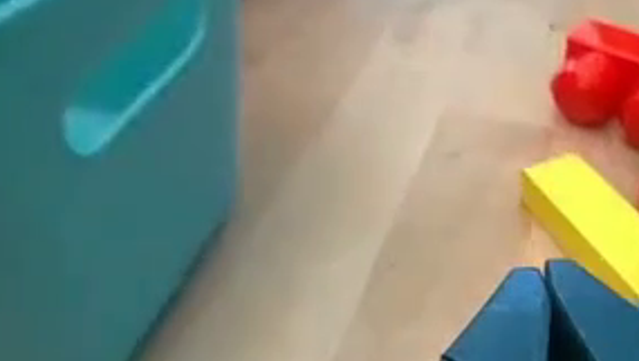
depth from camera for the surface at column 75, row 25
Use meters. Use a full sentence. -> The range from the camera to the surface at column 75, row 25 is 0.151 m.
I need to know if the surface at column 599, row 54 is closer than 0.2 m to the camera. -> no
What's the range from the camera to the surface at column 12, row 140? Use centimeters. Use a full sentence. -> The range from the camera to the surface at column 12, row 140 is 14.6 cm.
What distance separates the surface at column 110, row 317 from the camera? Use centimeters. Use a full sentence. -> The z-distance from the camera to the surface at column 110, row 317 is 20.0 cm.
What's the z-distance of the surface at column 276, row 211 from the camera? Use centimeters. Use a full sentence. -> The camera is separated from the surface at column 276, row 211 by 26.9 cm.
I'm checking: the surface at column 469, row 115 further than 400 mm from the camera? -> no
